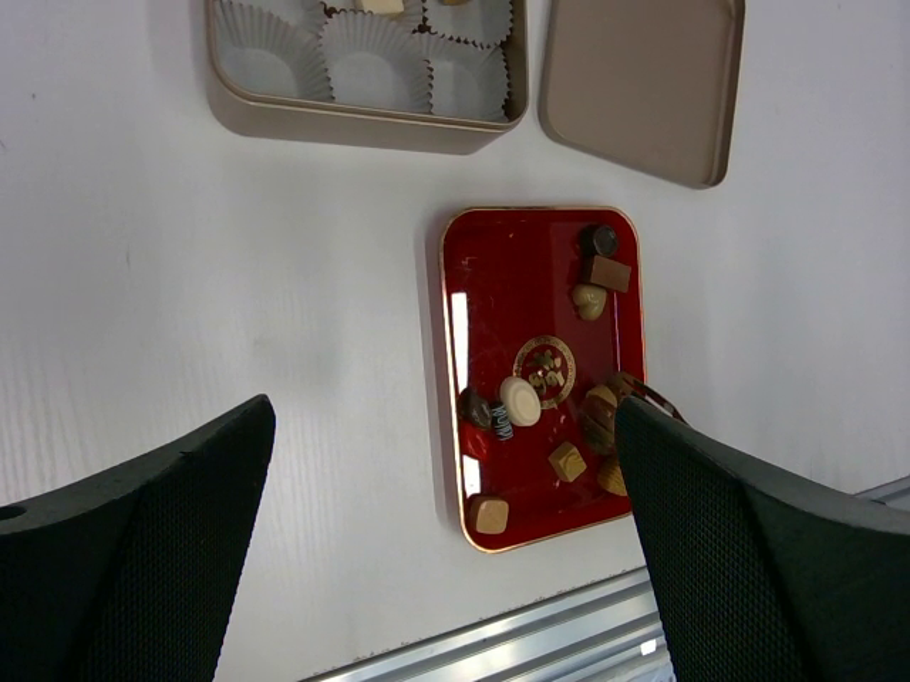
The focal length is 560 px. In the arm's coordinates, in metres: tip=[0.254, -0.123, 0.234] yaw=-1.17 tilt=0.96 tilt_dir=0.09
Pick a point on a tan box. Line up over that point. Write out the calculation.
Tan box: at (250, 114)
Spot straight below the gripper: (307, 377)
Error right in the picture ≈ -0.038 m
Error up in the picture ≈ 0.144 m
Picture right, in the arm's axes = (cos(yaw), sin(yaw)) = (cos(-1.17), sin(-1.17)) = (0.390, -0.921)
Picture up, in the arm's axes = (-sin(yaw), cos(yaw)) = (0.921, 0.390)
Move = error right × picture right + error up × picture up = -0.038 × (0.390, -0.921) + 0.144 × (0.921, 0.390) = (0.118, 0.091) m
Target = tip + move = (0.254, -0.123) + (0.118, 0.091) = (0.372, -0.032) m
Distance to move = √(0.118² + 0.091²) = 0.149 m
Already lined up (within 0.02 m)? 0.149 ≥ 0.02, so no
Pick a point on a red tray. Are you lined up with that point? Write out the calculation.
Red tray: at (509, 259)
Spot straight below the gripper: (307, 377)
Error right in the picture ≈ 0.143 m
Error up in the picture ≈ 0.083 m
Picture right, in the arm's axes = (cos(yaw), sin(yaw)) = (cos(-1.17), sin(-1.17)) = (0.390, -0.921)
Picture up, in the arm's axes = (-sin(yaw), cos(yaw)) = (0.921, 0.390)
Move = error right × picture right + error up × picture up = 0.143 × (0.390, -0.921) + 0.083 × (0.921, 0.390) = (0.132, -0.099) m
Target = tip + move = (0.254, -0.123) + (0.132, -0.099) = (0.386, -0.222) m
Distance to move = √(0.132² + (-0.099)²) = 0.165 m
Lined up (within 0.02 m)? 0.165 ≥ 0.02, so no
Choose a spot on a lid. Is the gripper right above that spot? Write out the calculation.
Lid: at (643, 71)
Spot straight below the gripper: (307, 377)
Error right in the picture ≈ 0.264 m
Error up in the picture ≈ 0.244 m
Picture right, in the arm's axes = (cos(yaw), sin(yaw)) = (cos(-1.17), sin(-1.17)) = (0.390, -0.921)
Picture up, in the arm's axes = (-sin(yaw), cos(yaw)) = (0.921, 0.390)
Move = error right × picture right + error up × picture up = 0.264 × (0.390, -0.921) + 0.244 × (0.921, 0.390) = (0.328, -0.148) m
Target = tip + move = (0.254, -0.123) + (0.328, -0.148) = (0.582, -0.271) m
Distance to move = √(0.328² + (-0.148)²) = 0.360 m
Lined up (within 0.02 m)? 0.360 ≥ 0.02, so no
